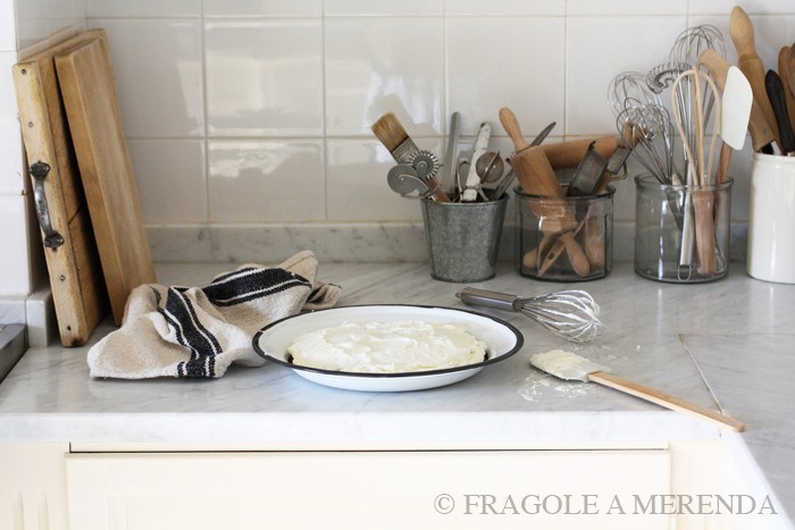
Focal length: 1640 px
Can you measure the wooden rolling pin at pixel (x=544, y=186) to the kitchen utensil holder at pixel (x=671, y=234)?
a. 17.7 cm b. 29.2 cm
a. 17.7 cm
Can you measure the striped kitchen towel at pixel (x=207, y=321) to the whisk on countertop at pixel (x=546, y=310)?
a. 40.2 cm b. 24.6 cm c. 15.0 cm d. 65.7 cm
a. 40.2 cm
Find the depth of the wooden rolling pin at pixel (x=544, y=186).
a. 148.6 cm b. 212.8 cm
b. 212.8 cm
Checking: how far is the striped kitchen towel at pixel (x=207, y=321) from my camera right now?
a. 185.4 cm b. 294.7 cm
a. 185.4 cm
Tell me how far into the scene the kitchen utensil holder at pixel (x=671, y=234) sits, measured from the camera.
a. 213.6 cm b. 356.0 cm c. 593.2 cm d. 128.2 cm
a. 213.6 cm
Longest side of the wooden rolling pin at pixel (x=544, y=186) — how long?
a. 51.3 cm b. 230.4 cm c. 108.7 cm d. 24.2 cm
d. 24.2 cm
